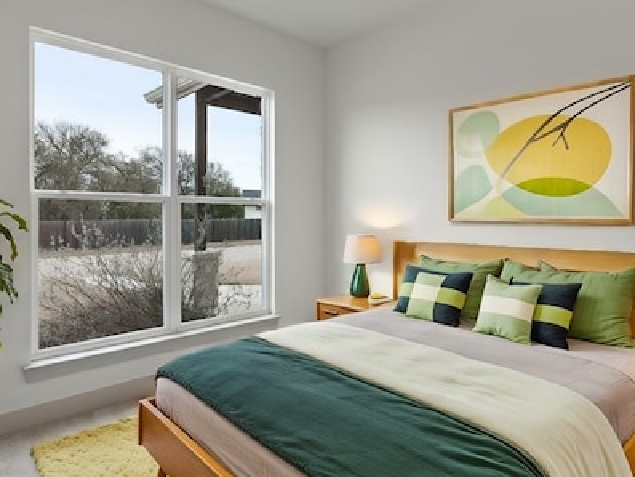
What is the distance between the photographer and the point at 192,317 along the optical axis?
3796 millimetres

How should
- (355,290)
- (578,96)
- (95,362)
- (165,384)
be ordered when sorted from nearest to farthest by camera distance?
(165,384) < (578,96) < (95,362) < (355,290)

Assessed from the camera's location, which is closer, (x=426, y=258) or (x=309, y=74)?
(x=426, y=258)

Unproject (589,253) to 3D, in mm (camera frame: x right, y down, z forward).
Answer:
(1673, 92, 2670)

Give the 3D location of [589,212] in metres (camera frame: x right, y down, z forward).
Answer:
(1.69, -0.16, 2.68)

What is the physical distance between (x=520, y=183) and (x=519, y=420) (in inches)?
75.9

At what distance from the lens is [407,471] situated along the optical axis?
127cm

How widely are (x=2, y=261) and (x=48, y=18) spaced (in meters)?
1.51

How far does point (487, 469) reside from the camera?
1258 millimetres

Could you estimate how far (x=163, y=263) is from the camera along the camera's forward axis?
361 centimetres

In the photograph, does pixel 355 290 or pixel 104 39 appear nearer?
pixel 104 39

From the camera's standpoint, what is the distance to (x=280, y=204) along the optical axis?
4.23 meters

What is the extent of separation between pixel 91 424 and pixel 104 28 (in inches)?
101

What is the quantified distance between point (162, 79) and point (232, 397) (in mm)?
2644

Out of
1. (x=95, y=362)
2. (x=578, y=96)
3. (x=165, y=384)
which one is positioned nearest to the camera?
(x=165, y=384)

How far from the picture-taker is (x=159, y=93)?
11.6ft

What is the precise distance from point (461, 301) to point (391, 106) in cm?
187

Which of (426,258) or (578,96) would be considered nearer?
(578,96)

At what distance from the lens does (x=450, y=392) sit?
1.72 m

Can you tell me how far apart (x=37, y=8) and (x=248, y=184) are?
1.91m

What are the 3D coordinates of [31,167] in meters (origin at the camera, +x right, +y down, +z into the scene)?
(-1.74, -0.44, 2.95)

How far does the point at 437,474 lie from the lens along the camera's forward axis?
4.10 ft

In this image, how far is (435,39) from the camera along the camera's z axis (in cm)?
348
